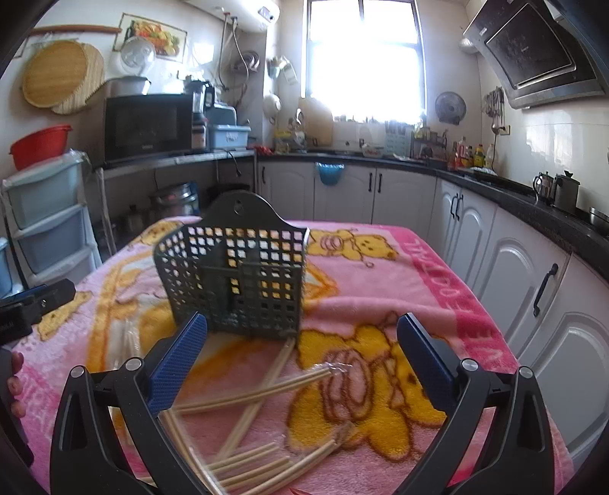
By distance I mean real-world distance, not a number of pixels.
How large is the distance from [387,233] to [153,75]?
59.77 inches

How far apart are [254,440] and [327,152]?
6.694 feet

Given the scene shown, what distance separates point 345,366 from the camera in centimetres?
23.2

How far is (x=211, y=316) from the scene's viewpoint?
26.1 cm

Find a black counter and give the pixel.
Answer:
[533, 213]

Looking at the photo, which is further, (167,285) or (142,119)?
(142,119)

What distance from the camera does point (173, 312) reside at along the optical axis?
267mm

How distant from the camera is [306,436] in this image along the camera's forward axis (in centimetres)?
15.5

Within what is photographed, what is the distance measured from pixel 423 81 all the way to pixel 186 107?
196.5 cm

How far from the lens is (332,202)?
1.553 m

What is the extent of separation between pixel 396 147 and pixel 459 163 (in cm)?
57.2

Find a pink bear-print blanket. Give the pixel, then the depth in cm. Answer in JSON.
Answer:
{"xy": [381, 273], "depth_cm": 41.6}

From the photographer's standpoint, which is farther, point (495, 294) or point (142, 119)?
point (142, 119)

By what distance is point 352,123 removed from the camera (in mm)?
1810

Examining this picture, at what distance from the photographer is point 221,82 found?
4.752ft

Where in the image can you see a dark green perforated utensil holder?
[236,281]

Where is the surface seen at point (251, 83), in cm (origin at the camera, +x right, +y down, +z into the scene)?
(-42.7, -140.6, 157.1)

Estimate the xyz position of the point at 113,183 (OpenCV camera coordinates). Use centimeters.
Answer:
(-98.1, -34.7, 88.5)

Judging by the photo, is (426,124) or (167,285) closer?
(167,285)

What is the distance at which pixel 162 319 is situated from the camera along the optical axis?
0.281 metres

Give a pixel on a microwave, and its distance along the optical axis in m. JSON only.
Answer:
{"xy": [149, 125], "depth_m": 0.656}
